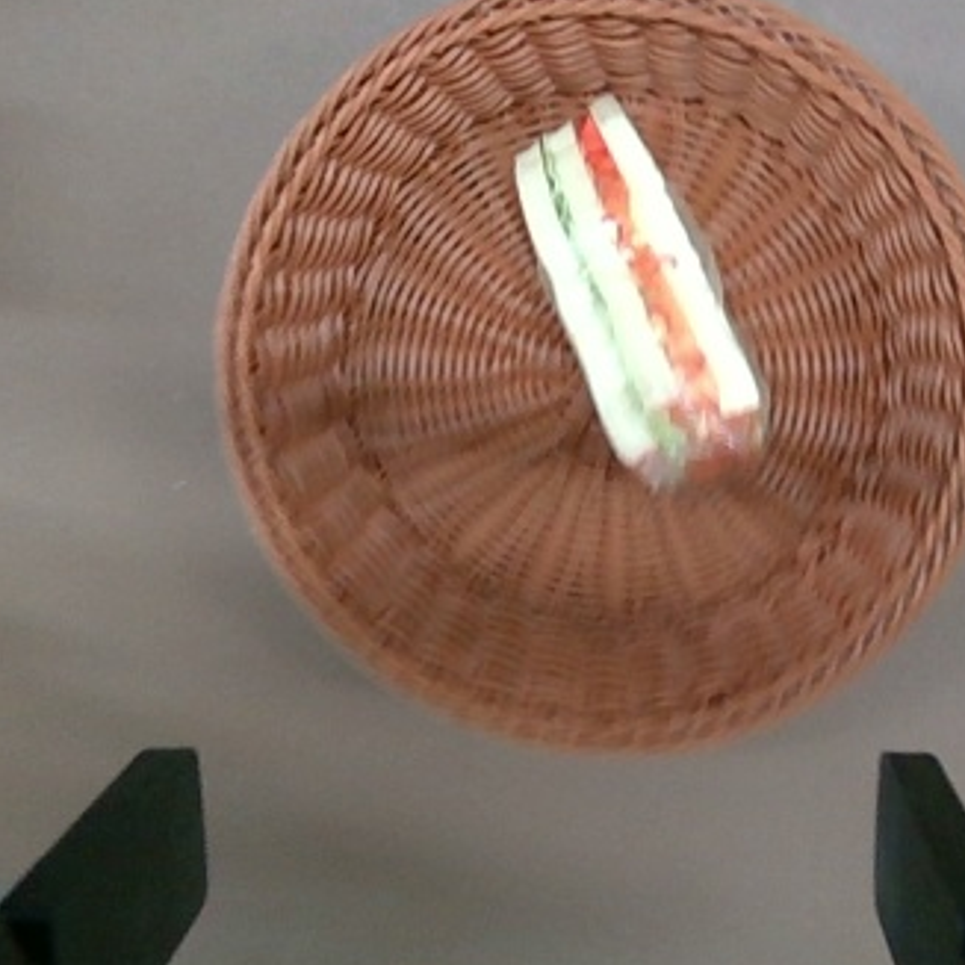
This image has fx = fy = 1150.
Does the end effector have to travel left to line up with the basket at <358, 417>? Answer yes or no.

yes

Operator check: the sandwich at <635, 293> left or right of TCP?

right

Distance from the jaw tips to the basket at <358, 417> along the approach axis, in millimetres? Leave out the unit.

314

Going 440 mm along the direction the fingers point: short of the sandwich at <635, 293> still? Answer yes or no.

no

